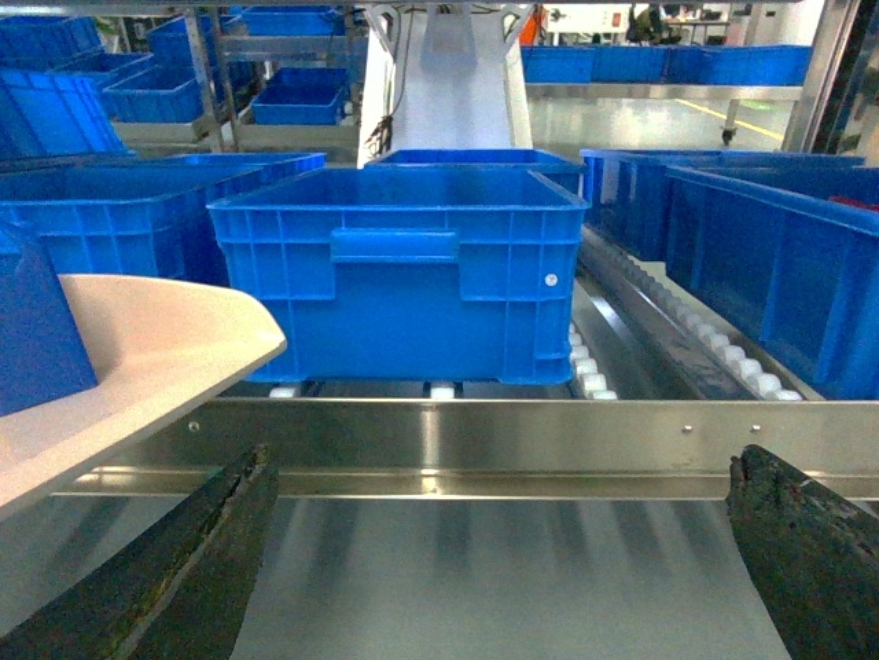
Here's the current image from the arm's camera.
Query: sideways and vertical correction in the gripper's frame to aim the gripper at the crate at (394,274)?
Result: left 6.0 centimeters / down 11.5 centimeters
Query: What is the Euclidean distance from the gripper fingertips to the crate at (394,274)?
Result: 37.7 centimeters
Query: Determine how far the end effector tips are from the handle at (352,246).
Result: 36.7 centimeters
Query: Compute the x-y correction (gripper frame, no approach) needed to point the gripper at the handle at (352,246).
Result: left 9.2 centimeters / down 8.7 centimeters
